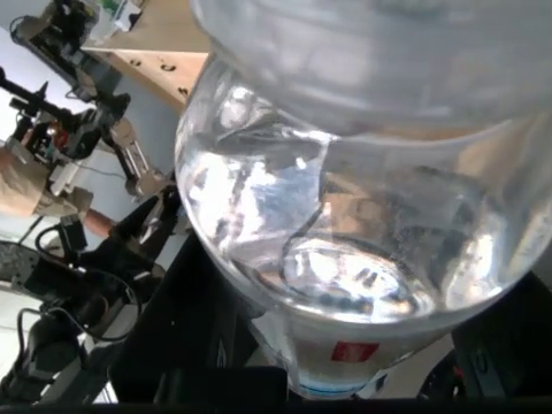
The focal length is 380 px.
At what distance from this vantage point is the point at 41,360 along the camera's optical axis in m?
0.514

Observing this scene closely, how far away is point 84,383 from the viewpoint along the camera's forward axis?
52.7 cm

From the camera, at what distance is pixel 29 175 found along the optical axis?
7.001 feet

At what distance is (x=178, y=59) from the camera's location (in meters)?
1.190

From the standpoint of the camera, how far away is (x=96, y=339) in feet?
1.767

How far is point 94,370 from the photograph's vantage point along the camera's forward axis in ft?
1.746

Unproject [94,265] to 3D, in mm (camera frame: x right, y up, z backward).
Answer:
(-257, -83, -553)

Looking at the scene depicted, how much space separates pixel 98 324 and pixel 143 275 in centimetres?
8.8

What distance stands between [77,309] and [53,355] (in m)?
0.066

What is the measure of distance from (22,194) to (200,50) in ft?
5.380

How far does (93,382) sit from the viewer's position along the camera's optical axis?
533mm

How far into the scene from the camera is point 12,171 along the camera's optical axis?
2063 millimetres

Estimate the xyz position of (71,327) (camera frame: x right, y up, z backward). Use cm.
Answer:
(-27.4, -16.2, -52.4)

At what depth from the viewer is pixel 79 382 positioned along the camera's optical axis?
52.4 cm

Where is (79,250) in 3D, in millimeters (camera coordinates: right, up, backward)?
(-277, -61, -553)
